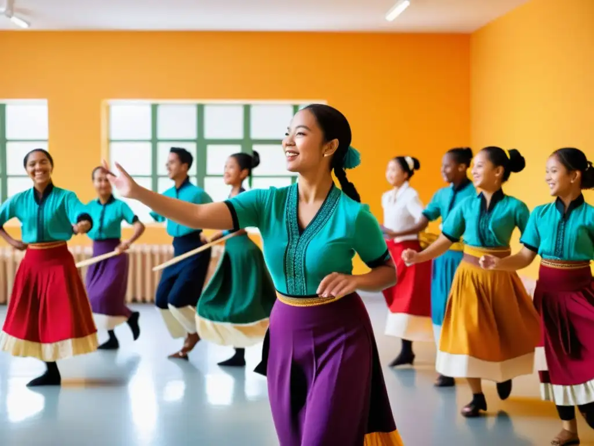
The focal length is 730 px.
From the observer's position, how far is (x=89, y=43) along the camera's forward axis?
26.8ft

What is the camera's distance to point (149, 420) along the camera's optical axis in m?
3.76

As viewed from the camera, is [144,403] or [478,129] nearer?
[144,403]

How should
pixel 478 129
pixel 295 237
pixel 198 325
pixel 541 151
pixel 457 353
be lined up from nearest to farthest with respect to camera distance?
pixel 295 237
pixel 457 353
pixel 198 325
pixel 541 151
pixel 478 129

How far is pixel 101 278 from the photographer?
18.1ft

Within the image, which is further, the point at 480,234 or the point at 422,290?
the point at 422,290

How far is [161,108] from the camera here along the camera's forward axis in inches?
336

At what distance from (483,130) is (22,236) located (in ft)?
17.5

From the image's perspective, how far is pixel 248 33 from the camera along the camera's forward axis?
8.23 metres

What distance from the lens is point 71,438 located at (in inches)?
137

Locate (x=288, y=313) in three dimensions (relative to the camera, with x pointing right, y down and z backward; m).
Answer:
(-0.03, 0.26, -2.14)

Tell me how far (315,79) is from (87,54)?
2.56 m

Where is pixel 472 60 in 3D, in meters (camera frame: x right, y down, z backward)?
(1.99, -1.85, -8.34)

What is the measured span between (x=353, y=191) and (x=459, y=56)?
661 centimetres

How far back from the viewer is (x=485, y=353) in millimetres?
3764

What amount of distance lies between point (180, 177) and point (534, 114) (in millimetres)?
3405

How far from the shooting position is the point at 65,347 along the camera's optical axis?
4266 mm

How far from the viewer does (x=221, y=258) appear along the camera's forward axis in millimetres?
5004

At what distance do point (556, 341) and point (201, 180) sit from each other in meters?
5.83

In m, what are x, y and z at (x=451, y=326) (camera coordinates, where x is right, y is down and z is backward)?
(0.81, 0.54, -3.86)

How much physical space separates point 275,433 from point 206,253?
6.57ft

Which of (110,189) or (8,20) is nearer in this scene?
(110,189)

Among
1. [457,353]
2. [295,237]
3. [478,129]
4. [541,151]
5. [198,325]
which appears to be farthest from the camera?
[478,129]
